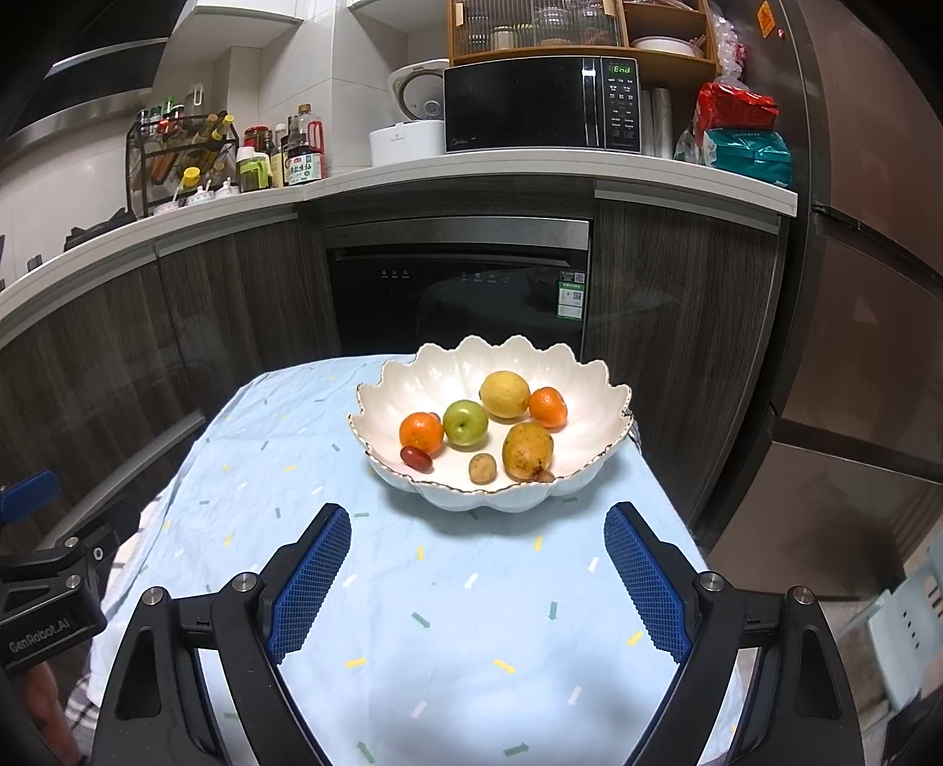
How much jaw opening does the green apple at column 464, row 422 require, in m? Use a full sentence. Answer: Edge to edge, the green apple at column 464, row 422 spans 0.046 metres.
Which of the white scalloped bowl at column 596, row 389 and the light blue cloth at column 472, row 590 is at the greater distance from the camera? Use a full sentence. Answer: Of the white scalloped bowl at column 596, row 389 and the light blue cloth at column 472, row 590, the more remote from the camera is the white scalloped bowl.
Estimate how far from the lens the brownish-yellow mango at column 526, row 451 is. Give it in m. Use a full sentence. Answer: The camera sees the brownish-yellow mango at column 526, row 451 at a depth of 0.325 metres.
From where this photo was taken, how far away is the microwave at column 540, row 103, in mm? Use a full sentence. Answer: The microwave at column 540, row 103 lies at roughly 556 millimetres from the camera.
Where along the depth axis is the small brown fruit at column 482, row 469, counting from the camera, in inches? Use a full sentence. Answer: Along the camera's viewing axis, the small brown fruit at column 482, row 469 is 12.9 inches out.
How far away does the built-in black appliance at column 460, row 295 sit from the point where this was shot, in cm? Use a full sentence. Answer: Measured from the camera, the built-in black appliance at column 460, row 295 is 67.4 centimetres away.
